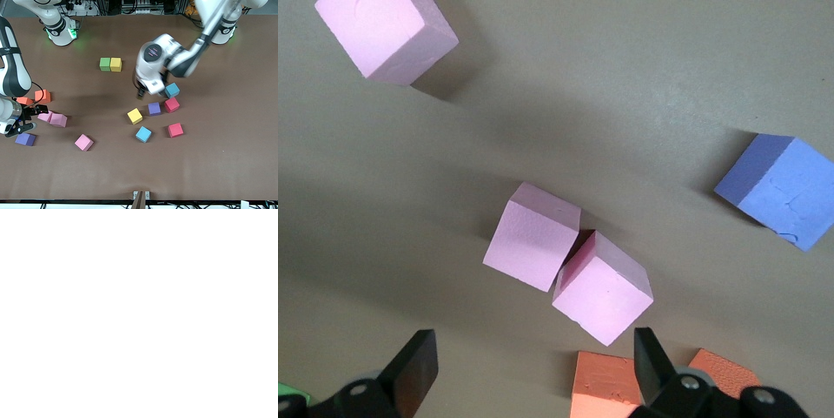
Prompt: Estimate the real-world distance between the purple block at (779, 190) and pixel (576, 319). Give it in cm.
Response: approximately 18.1 centimetres

Prompt: Where along the depth axis is pixel (576, 319), counting from the camera? Give it in cm.
Response: approximately 28.1 centimetres

Prompt: Need the closer of pixel (312, 195) and the purple block at (779, 190) to the camera.
Response: the purple block at (779, 190)

Prompt: If I'm looking through this camera, how far away is pixel (635, 141)? Give it in cm.
Response: approximately 29.2 centimetres

